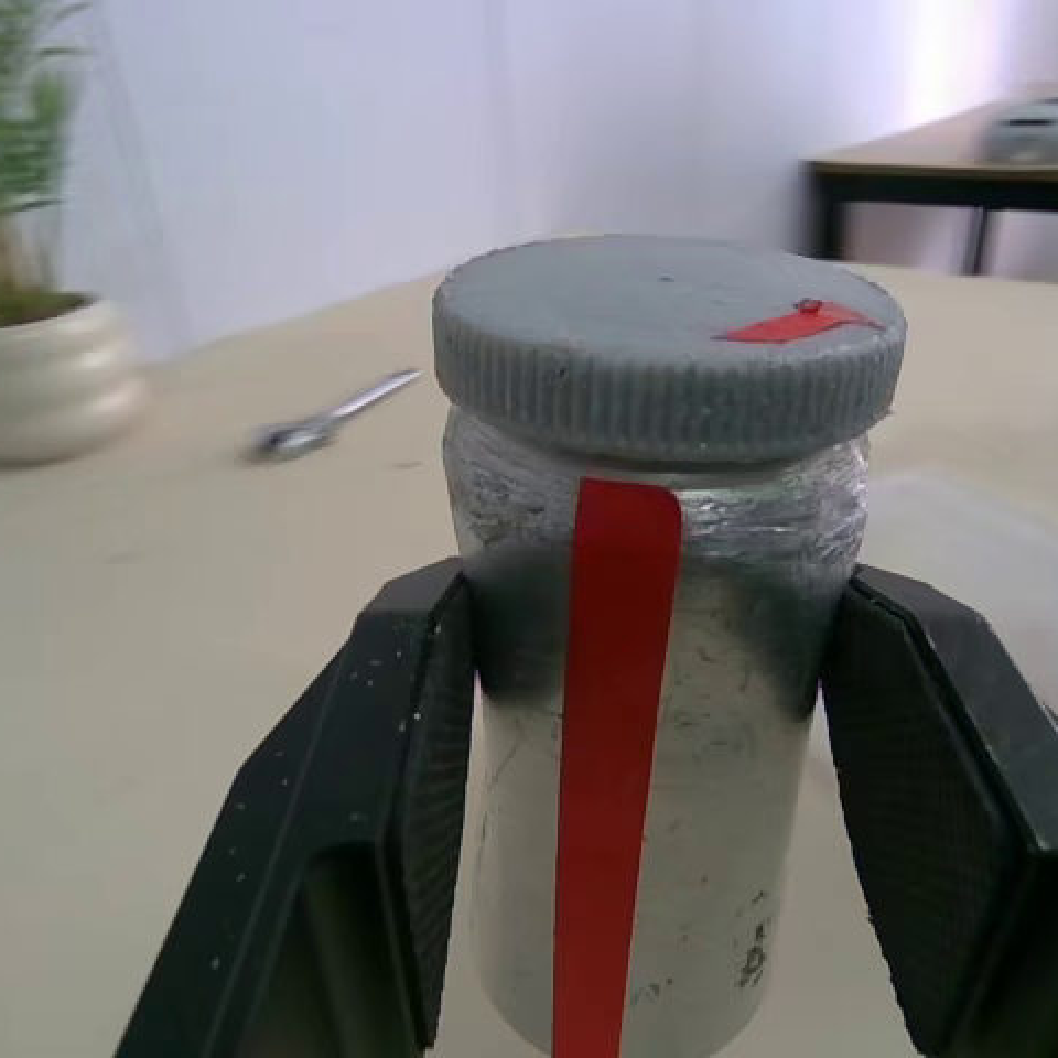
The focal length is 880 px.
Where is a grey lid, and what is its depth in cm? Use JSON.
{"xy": [583, 342], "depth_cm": 6.8}
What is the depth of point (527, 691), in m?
0.09
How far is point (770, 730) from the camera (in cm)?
8.8
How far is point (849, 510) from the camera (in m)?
0.08
